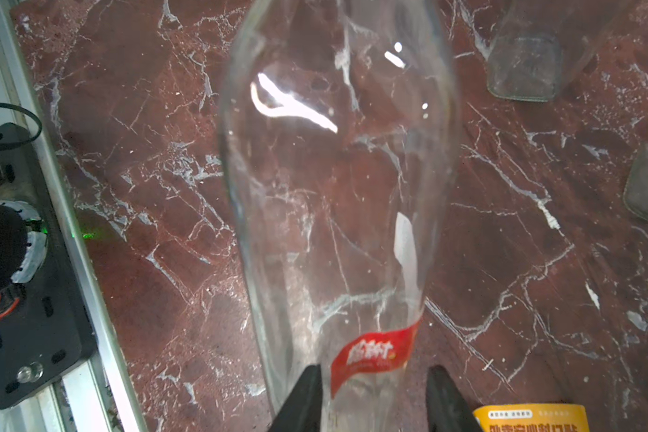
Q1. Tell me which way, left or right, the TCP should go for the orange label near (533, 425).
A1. Right, that's it.

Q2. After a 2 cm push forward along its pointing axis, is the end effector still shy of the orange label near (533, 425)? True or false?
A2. True.

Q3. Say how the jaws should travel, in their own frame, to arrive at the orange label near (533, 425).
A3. It's 9.8 cm to the right, 11.1 cm down and 5.4 cm forward in the gripper's frame.

